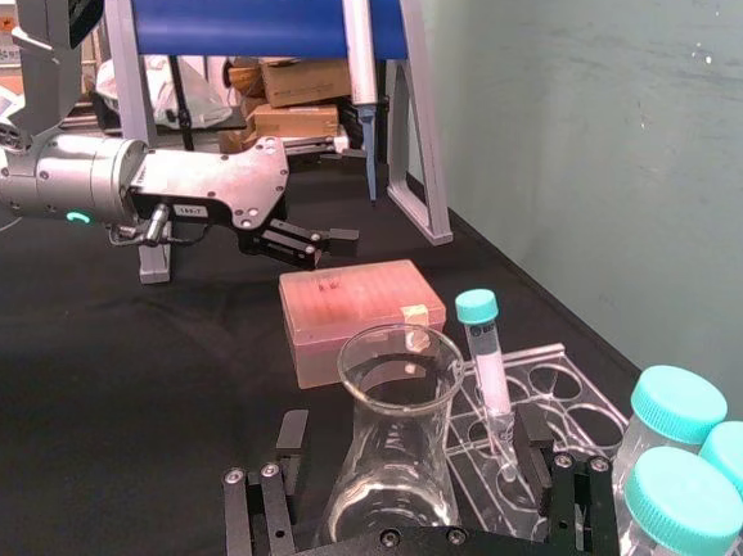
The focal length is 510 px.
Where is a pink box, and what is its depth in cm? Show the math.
Position in the image: (329, 304)
Endpoints: (286, 333), (441, 302)
Apparent size = √((441 - 286)² + (333 - 302)²) = 158 px
Actual size ≈ 12.0 cm
Distance from the camera = focal length × actual size / apparent size = 510 × 12.0 / 158 = 38.7 cm
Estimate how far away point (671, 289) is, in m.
0.810
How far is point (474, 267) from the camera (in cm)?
54.8
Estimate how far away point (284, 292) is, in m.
0.394
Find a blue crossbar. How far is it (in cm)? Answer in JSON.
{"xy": [185, 16], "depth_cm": 45.4}
